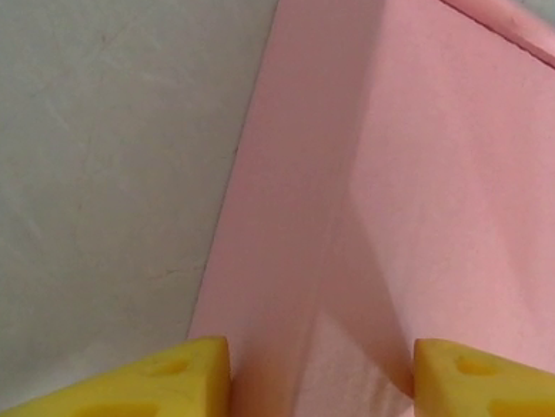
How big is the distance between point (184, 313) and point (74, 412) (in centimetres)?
4.4

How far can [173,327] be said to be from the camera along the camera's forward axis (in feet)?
0.376

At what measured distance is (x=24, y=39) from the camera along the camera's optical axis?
9.1cm

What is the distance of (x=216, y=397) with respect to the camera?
0.272 ft

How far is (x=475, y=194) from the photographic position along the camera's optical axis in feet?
0.341

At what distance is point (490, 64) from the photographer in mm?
102

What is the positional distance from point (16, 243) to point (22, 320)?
0.013 m

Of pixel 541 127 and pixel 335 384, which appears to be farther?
pixel 541 127

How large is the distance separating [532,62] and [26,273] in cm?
10.3

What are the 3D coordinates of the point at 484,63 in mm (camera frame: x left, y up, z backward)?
(-39, 27, -101)

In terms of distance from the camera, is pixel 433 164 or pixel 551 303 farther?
pixel 551 303

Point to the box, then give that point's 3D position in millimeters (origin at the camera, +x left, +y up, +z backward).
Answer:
[480, 184], at (-39, 4, -104)

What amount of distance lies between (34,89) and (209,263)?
0.147 ft

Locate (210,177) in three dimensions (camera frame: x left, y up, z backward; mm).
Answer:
(13, 6, -114)

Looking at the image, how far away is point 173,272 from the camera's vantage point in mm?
113

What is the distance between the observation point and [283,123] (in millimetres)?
102

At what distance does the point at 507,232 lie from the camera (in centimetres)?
11.0
